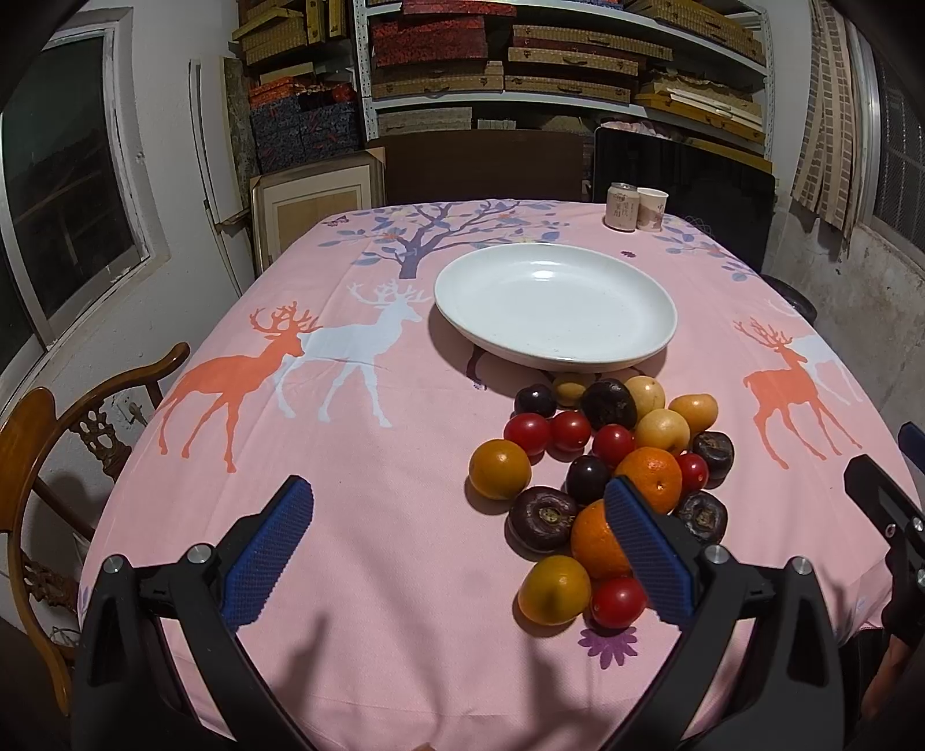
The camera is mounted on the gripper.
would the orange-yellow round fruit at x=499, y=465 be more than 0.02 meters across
yes
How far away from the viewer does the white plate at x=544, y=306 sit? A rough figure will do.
0.38 meters
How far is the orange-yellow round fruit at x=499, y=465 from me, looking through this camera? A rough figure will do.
0.20 meters
